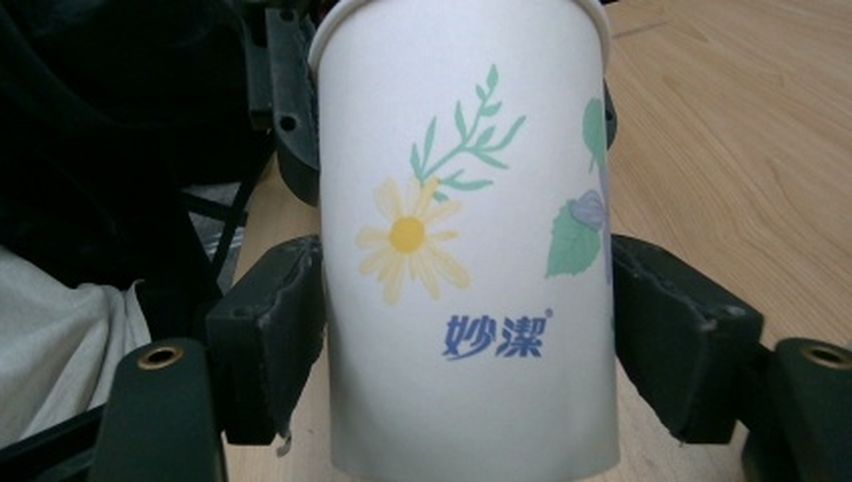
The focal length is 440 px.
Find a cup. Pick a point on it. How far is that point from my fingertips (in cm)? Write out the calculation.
Where the fingertips would meet: at (459, 266), depth ≈ 11.2 cm
Cup: at (463, 250), depth ≈ 7.3 cm
Ahead = object depth - fingertip depth = 7.3 - 11.2 = -3.9 cm
Right of the fingertips ≈ -0.3 cm
Down from the fingertips ≈ -0.5 cm
Straight-line distance = √(ahead² + right² + down²) = √((-3.9)² + (-0.3)² + (-0.5)²) = 3.9 cm
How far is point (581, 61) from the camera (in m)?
0.082
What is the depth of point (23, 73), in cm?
27.6
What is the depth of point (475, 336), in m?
0.072
